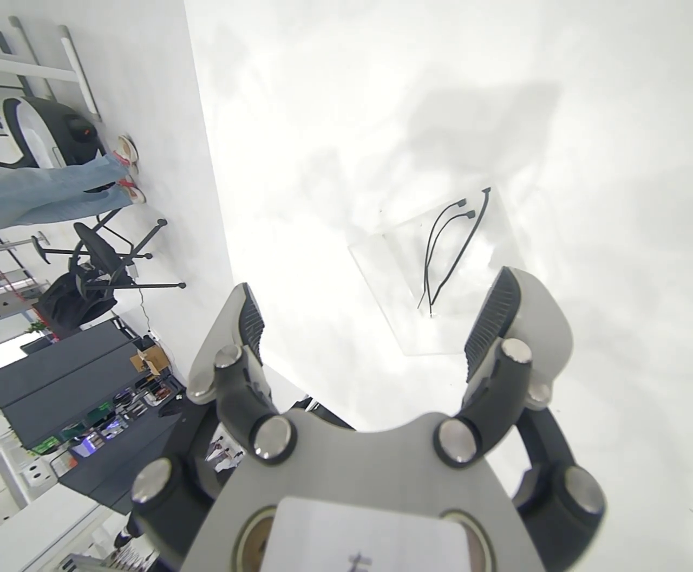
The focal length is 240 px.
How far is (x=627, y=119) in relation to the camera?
10.9 centimetres

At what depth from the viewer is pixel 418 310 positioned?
8.18 inches

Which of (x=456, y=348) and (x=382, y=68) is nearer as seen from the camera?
(x=382, y=68)

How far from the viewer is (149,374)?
394.0 centimetres

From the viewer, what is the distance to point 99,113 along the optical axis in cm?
167.8

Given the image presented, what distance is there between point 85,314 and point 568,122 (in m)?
2.745

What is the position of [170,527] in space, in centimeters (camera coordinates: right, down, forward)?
(-4.4, 5.9, 5.4)

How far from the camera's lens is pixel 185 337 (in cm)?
291.7

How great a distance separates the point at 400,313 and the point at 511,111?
16.1 centimetres

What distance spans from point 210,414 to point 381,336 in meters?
0.182

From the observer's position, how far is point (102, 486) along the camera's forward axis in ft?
11.061

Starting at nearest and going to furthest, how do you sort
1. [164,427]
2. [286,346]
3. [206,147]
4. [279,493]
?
1. [279,493]
2. [286,346]
3. [206,147]
4. [164,427]

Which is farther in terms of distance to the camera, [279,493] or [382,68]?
[382,68]

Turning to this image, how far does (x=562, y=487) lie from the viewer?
0.059m

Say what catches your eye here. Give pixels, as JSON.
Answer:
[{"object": "clear flat tray", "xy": [390, 270]}]

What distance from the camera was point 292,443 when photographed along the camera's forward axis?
58 mm

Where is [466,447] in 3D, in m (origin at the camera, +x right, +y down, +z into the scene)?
(0.023, 0.041, 0.055)

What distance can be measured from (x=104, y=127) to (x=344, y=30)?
2.587m
